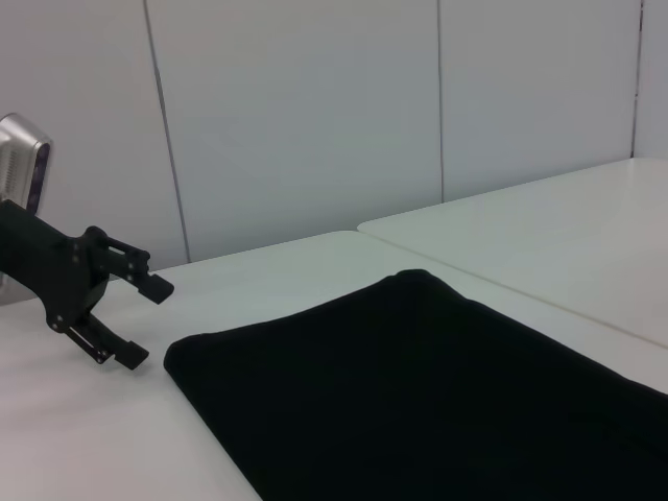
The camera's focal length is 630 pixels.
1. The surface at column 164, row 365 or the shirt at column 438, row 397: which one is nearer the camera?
shirt at column 438, row 397
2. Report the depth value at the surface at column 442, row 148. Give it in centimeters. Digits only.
95.7
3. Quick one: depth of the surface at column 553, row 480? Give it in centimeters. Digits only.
33.6
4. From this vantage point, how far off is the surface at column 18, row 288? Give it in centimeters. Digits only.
73.3
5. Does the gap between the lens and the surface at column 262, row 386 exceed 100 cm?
no
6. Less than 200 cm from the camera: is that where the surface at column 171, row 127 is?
yes
